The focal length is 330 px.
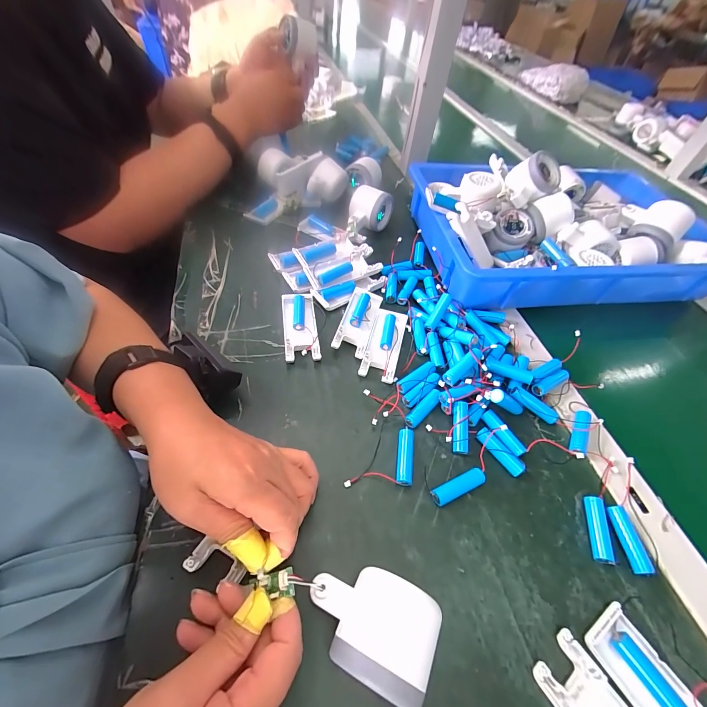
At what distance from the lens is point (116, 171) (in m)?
0.448

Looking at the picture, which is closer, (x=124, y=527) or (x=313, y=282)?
(x=124, y=527)

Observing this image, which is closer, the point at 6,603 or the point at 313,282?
the point at 6,603

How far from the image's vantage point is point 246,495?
0.664 ft

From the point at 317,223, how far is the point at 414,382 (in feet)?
1.042

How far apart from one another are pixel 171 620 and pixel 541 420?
36.9 cm

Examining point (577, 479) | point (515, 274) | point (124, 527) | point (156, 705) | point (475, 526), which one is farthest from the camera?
point (515, 274)

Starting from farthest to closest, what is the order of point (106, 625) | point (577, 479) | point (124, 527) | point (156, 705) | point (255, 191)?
1. point (255, 191)
2. point (577, 479)
3. point (124, 527)
4. point (106, 625)
5. point (156, 705)

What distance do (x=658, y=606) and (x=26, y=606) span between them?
42.1 cm

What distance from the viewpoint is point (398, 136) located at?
1.258m

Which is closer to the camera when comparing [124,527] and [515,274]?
[124,527]

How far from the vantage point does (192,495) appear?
0.200 m

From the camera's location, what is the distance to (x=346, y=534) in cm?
26.9

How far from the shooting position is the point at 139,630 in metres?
0.222

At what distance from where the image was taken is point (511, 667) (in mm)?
228

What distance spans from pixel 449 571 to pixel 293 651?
13.3 centimetres

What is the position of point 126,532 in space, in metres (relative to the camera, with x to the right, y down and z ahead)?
(-0.166, 0.131, 0.238)

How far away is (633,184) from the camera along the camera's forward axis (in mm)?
607

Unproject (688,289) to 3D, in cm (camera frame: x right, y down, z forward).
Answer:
(46.7, -8.9, 45.6)

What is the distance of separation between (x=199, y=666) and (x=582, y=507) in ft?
1.039

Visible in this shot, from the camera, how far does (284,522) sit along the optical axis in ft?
0.690

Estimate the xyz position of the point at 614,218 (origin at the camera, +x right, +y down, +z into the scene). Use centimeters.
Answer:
(40.2, -20.8, 50.2)

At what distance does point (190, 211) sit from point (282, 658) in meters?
0.574
